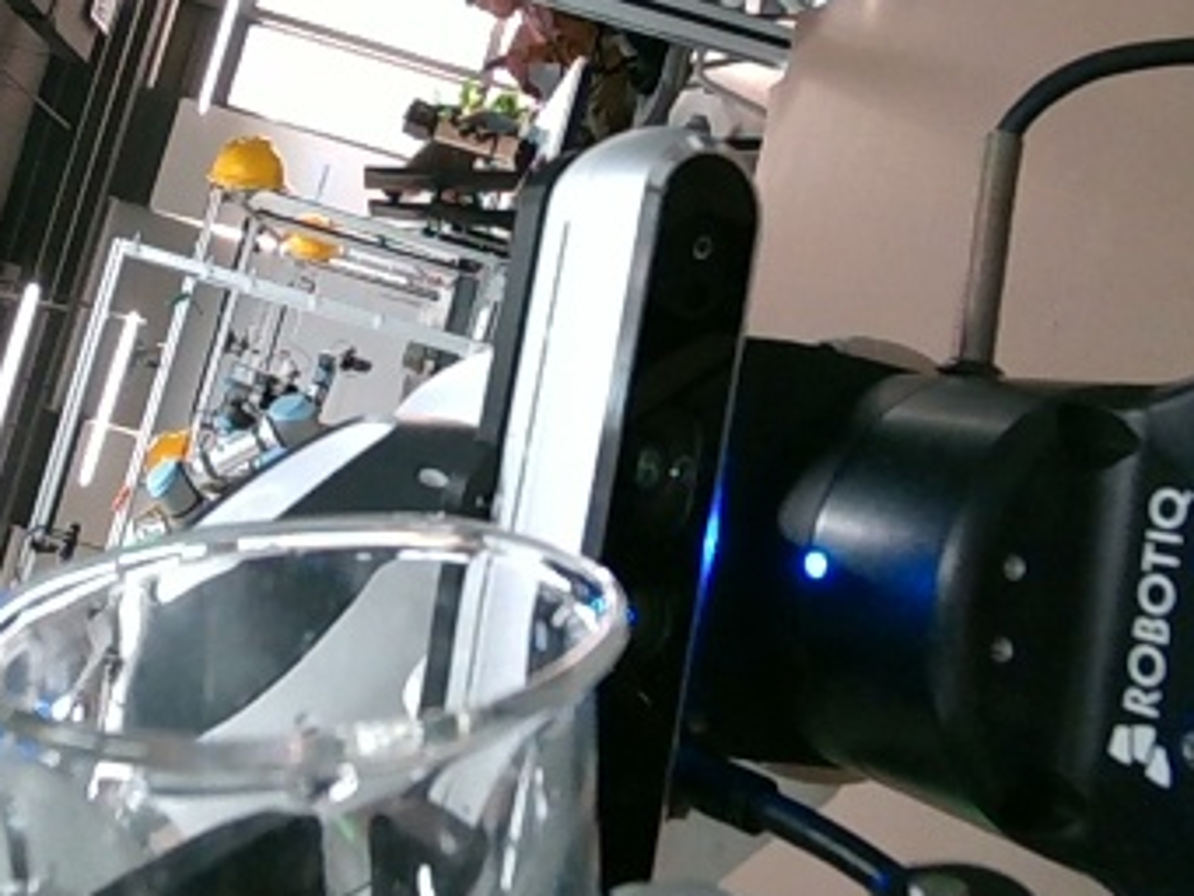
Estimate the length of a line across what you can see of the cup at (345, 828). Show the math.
Real size ≈ 4.5 cm
Endpoints: (0, 835), (592, 824)
Size in the image = √((592 - 0)² + (835 - 824)²) = 592 px
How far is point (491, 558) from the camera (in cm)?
13.4
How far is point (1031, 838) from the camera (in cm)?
21.5
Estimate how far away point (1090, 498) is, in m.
0.22
